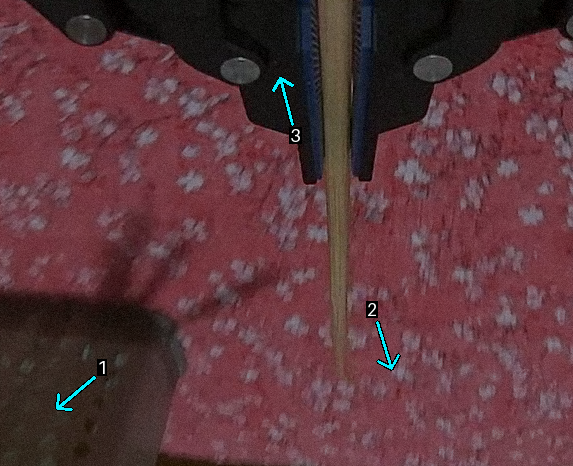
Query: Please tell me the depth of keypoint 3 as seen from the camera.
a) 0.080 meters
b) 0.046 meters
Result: a
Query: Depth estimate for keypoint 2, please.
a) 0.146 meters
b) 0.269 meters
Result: b
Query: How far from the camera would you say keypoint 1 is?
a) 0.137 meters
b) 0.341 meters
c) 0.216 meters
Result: c
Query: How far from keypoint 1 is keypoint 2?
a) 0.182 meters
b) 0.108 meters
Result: a
